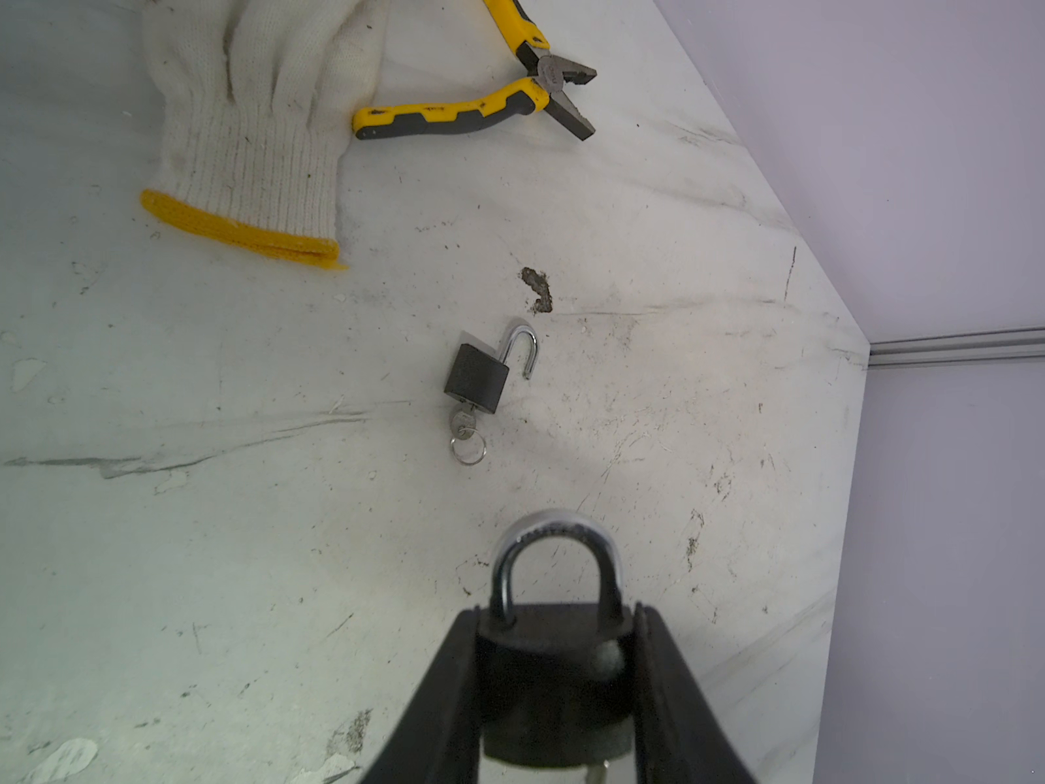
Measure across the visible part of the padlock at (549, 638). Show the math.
Physical span ≈ 2.8 cm
Edge pixels: (479, 640), (632, 636)
Span in pixels = √((632 − 479)² + (640 − 636)²) = 153 px
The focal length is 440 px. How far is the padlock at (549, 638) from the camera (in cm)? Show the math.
Depth = focal length × physical span ÷ span in pixels = 440 × 2.8 ÷ 153 = 8.1 cm
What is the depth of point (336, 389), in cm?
21.4
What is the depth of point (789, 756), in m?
0.496
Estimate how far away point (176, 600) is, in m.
0.176
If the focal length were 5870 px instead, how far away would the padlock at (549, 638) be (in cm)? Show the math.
Depth = focal length × physical span ÷ span in pixels = 5870 × 2.8 ÷ 153 = 107.4 cm
